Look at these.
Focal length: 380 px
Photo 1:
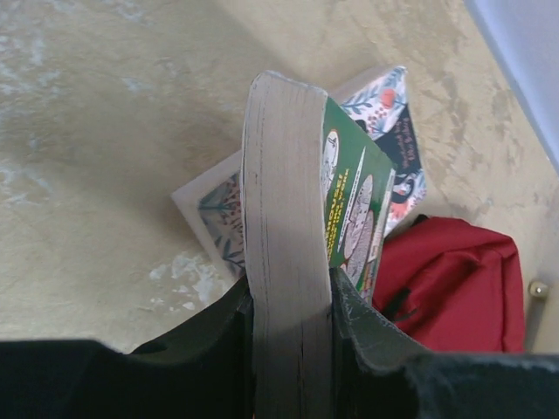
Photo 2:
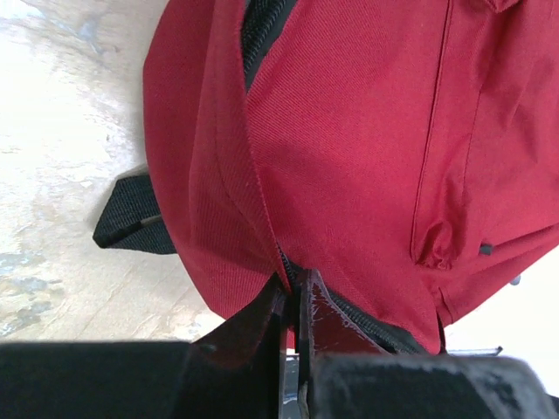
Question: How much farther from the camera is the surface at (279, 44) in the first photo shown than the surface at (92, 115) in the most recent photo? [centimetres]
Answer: 7

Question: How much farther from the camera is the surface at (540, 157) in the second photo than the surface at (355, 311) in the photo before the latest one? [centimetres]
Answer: 21

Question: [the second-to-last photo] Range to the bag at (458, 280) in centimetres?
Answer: 35

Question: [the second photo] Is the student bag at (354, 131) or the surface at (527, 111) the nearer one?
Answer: student bag at (354, 131)

